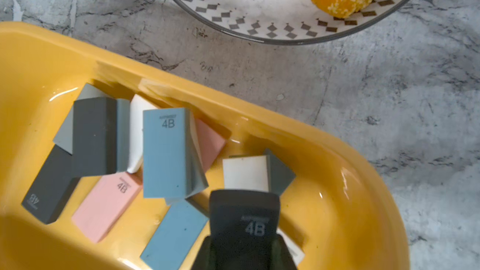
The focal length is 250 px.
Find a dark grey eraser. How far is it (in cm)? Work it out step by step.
Pixel: (53, 185)
Opposite edges: (36, 176), (70, 195)
Apparent size = √((70 − 36)² + (195 − 176)²) = 39 px
Real size ≈ 2.7 cm
Distance = focal length × real size / apparent size = 250 × 2.7 / 39 = 17.3 cm
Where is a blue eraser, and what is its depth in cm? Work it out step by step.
Pixel: (180, 227)
Opposite edges: (157, 228), (190, 248)
Apparent size = √((190 − 157)² + (248 − 228)²) = 39 px
Real size ≈ 2.4 cm
Distance = focal length × real size / apparent size = 250 × 2.4 / 39 = 15.4 cm
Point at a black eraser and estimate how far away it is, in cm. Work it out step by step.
Pixel: (243, 211)
Opposite edges: (214, 249), (270, 250)
Apparent size = √((270 − 214)² + (250 − 249)²) = 56 px
Real size ≈ 2.0 cm
Distance = focal length × real size / apparent size = 250 × 2.0 / 56 = 8.9 cm
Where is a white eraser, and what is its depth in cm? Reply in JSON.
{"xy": [136, 151], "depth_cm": 16.6}
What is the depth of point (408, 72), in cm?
17.0
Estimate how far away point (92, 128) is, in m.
0.152
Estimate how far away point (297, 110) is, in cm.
17.4
